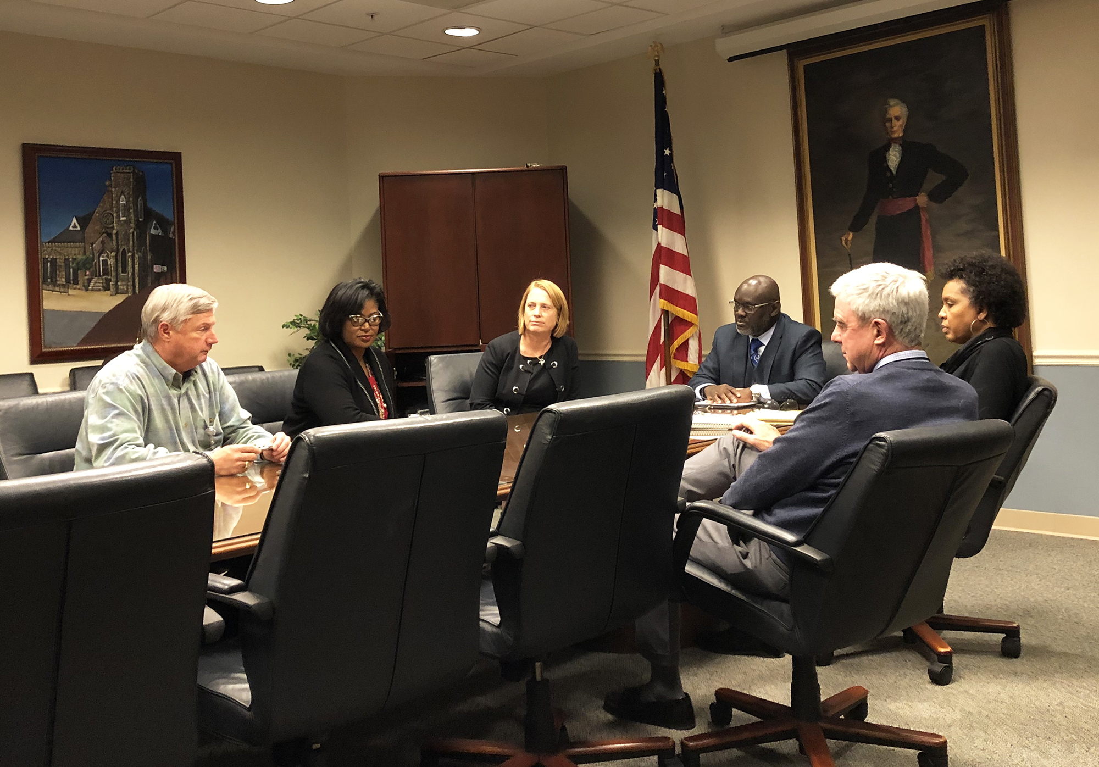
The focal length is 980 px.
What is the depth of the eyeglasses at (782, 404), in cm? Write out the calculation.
Opposite edges: (757, 402), (800, 406)
Physical size ≈ 17.5 cm
Size in the image = sqrt((800 - 757)^2 + (406 - 402)^2) = 43 px
Distance from the camera = focal length * physical size / size in the image = 980 * 17.5 / 43 = 398.8 cm
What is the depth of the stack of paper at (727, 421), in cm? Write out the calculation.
Opposite edges: (692, 423), (796, 417)
Physical size ≈ 36.5 cm
Size in the image = sqrt((796 - 692)^2 + (423 - 417)^2) = 104 px
Distance from the camera = focal length * physical size / size in the image = 980 * 36.5 / 104 = 343.9 cm
